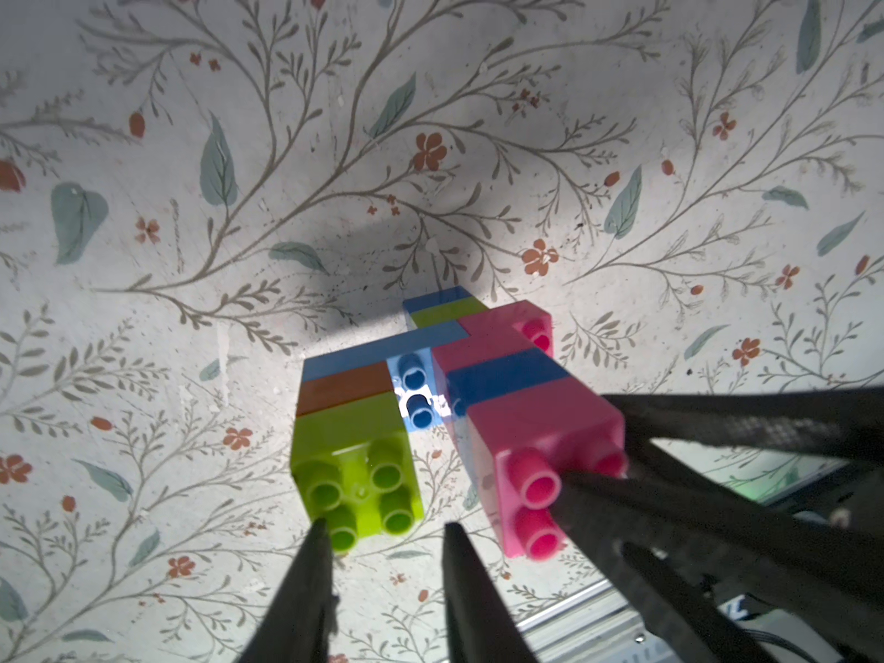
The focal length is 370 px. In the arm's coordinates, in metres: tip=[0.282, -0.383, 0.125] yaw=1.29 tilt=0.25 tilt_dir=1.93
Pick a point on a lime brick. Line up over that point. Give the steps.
Lime brick: pixel (351, 454)
Where the gripper would land: (393, 519)
Error right in the picture ≈ -0.011 m
Error up in the picture ≈ 0.020 m
Picture right, in the arm's axes = (cos(yaw), sin(yaw)) = (cos(1.29), sin(1.29)) = (0.277, 0.961)
Picture up, in the arm's axes = (-sin(yaw), cos(yaw)) = (-0.961, 0.277)
Move = error right × picture right + error up × picture up = -0.011 × (0.277, 0.961) + 0.020 × (-0.961, 0.277) = (-0.022, -0.005) m
New position = tip + move = (0.282, -0.383) + (-0.022, -0.005) = (0.260, -0.388) m
Distance to move = √((-0.022)² + (-0.005)²) = 0.023 m
Lined up before moving (within 0.02 m)? 0.023 ≥ 0.02, so no
